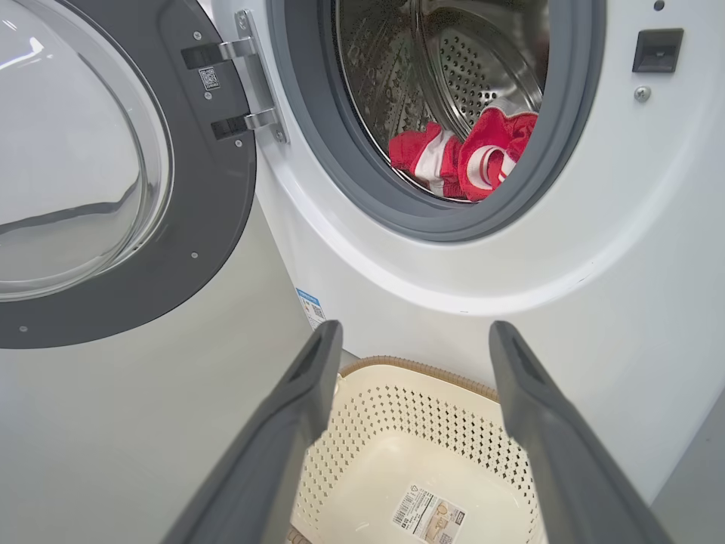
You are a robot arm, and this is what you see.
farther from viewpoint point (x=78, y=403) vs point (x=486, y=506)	point (x=78, y=403)
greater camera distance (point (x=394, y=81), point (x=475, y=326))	point (x=394, y=81)
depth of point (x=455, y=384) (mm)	424
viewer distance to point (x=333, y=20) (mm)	404
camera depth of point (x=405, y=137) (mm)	457
